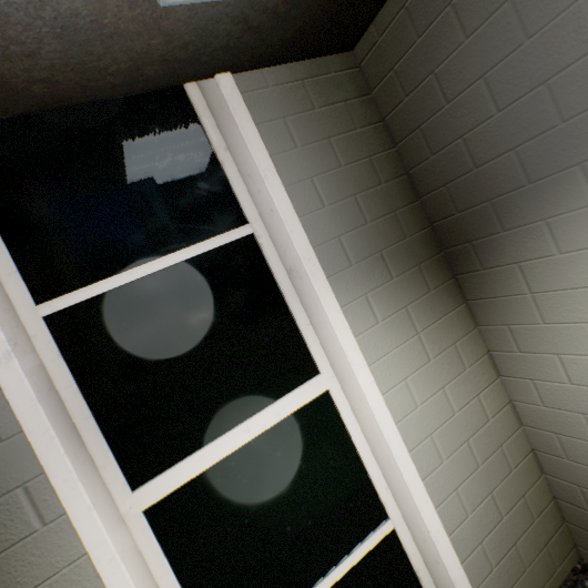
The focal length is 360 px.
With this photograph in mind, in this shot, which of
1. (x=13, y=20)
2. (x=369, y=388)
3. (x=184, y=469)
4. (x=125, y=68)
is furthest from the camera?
(x=369, y=388)

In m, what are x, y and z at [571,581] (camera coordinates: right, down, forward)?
(1.64, 1.69, 2.09)

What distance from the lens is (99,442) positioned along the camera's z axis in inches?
59.6

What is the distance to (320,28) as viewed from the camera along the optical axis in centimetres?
167

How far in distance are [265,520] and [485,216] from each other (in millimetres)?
1838

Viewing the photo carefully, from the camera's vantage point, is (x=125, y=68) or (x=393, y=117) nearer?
(x=125, y=68)

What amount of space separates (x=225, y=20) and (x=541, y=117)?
1294mm

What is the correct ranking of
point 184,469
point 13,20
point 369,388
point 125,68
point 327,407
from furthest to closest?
point 327,407, point 369,388, point 184,469, point 125,68, point 13,20

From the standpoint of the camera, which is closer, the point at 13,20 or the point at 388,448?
the point at 13,20

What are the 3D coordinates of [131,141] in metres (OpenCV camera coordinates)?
(-0.78, -0.73, 1.71)

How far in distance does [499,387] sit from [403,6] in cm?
211

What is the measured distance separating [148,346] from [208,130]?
1117 millimetres

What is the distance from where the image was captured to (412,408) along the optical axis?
1.88 m

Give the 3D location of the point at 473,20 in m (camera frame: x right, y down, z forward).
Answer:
(0.73, -1.12, 1.41)

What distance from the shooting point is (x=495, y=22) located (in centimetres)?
135

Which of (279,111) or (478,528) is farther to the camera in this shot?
(478,528)

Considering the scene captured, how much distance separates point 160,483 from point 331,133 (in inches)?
74.1

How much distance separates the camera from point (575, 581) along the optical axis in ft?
6.83

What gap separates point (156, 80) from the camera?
5.02 ft

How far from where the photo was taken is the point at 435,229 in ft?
6.72

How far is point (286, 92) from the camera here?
5.97 ft

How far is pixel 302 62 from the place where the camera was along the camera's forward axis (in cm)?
187

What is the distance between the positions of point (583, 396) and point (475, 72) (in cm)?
160
